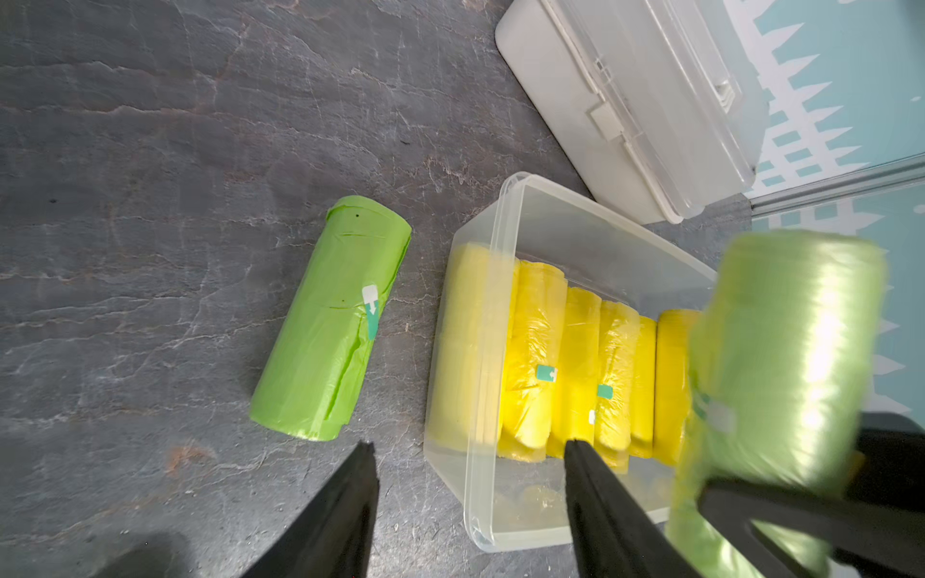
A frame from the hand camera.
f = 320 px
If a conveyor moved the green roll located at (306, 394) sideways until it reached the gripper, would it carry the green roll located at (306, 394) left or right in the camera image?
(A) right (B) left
(A) right
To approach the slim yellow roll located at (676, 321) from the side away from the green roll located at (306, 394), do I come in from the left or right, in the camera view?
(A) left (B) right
(B) right
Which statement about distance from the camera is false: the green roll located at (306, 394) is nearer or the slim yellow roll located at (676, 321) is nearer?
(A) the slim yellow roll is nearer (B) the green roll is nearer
(A) the slim yellow roll is nearer
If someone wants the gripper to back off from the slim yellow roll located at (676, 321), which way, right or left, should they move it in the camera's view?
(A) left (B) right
(A) left
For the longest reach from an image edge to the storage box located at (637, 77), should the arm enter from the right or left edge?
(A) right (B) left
(B) left
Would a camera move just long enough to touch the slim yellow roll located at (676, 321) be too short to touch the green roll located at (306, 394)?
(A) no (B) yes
(A) no
